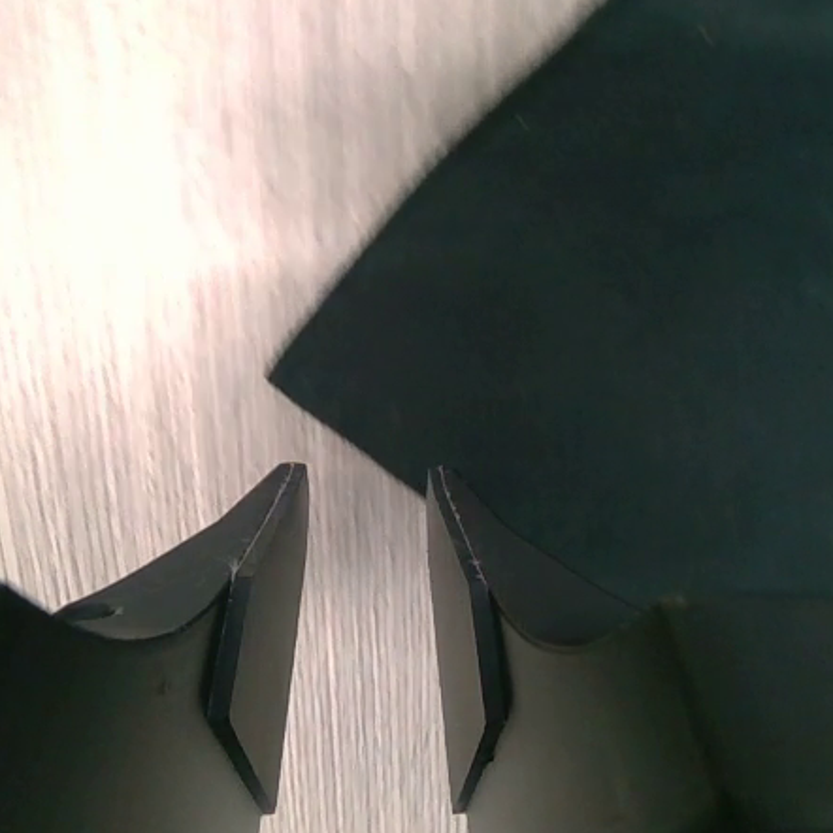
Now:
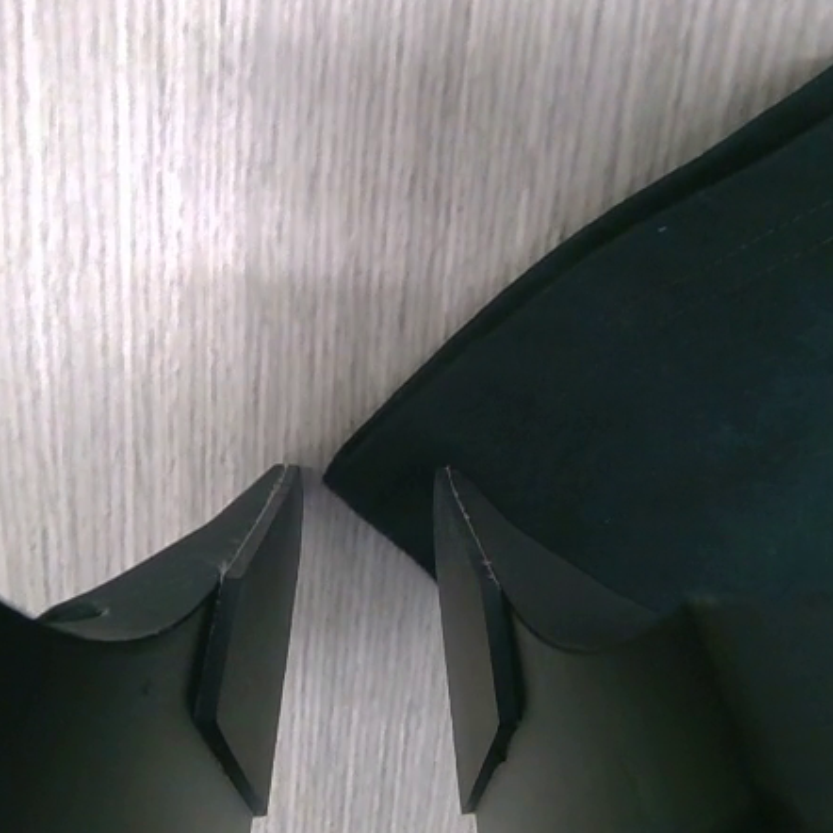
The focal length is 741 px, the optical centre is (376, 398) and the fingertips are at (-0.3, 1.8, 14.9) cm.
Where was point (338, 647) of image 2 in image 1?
[331, 584]
